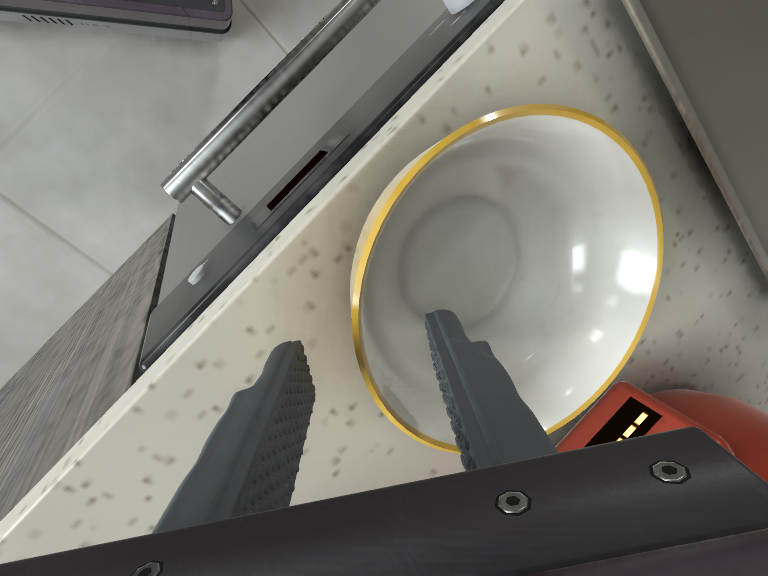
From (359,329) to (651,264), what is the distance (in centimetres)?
14.3

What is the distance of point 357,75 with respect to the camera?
1.601 feet

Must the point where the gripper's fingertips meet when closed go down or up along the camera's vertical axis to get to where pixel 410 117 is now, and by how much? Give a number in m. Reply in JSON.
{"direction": "up", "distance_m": 0.104}

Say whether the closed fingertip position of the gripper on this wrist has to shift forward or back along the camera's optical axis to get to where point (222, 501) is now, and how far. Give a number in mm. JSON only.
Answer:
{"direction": "back", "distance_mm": 88}

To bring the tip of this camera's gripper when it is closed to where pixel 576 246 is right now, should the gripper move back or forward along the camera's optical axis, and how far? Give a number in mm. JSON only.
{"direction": "forward", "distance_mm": 65}

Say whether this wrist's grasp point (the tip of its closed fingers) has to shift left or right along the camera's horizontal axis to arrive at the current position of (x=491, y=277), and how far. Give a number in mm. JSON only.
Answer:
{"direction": "right", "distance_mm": 63}

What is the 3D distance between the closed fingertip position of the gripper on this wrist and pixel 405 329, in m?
0.059

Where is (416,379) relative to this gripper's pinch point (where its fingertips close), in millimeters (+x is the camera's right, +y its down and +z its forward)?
(22, 19, 52)

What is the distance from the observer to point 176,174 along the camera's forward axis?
0.385 m

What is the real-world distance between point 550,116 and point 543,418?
5.43 inches

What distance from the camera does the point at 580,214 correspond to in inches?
9.45

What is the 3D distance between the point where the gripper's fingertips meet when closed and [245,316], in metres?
0.071

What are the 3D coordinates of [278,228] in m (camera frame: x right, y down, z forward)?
(-0.065, -0.036, 0.295)

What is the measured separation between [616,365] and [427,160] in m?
0.143

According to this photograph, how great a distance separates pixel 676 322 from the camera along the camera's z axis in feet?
1.081

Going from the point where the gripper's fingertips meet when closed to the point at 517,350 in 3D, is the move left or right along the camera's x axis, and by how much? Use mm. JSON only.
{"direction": "right", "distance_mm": 78}

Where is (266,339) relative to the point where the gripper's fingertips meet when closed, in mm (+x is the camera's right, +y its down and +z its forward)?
(-50, -1, 45)

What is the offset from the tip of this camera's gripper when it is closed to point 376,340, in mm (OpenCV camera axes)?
(2, -1, 39)

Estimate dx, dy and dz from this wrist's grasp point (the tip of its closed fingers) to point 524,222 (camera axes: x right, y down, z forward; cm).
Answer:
(7.8, -5.9, 6.5)

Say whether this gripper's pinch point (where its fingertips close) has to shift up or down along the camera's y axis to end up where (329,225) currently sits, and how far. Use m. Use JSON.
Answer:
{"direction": "up", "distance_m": 0.055}
